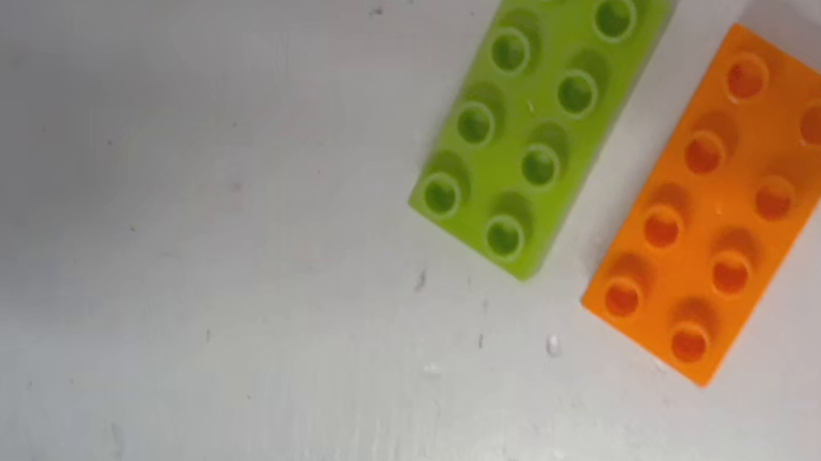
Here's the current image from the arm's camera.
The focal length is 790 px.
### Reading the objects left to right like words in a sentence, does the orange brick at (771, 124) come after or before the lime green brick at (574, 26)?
after

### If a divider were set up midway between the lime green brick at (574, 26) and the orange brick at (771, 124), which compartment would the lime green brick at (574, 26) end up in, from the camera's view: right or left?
left

